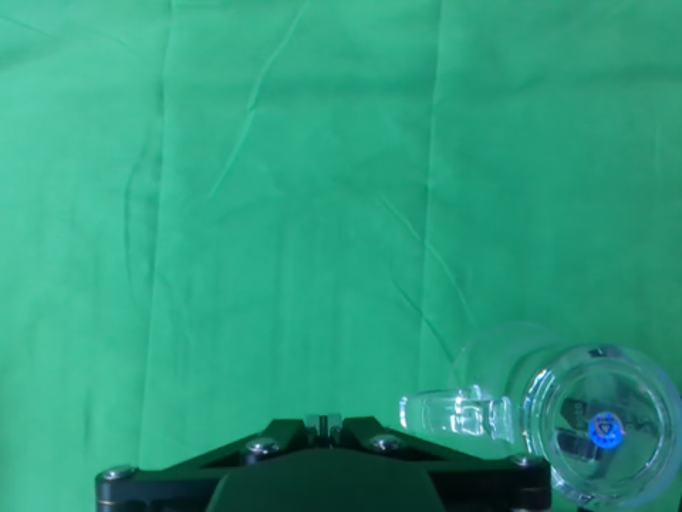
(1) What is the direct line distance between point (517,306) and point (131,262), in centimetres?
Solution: 25.9 cm
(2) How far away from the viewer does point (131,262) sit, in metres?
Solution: 0.428 m
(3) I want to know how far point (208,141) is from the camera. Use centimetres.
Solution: 43.0 cm
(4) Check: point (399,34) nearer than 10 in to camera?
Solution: nope
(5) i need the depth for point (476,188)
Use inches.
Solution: 16.9 in
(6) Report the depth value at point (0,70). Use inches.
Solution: 16.9 in
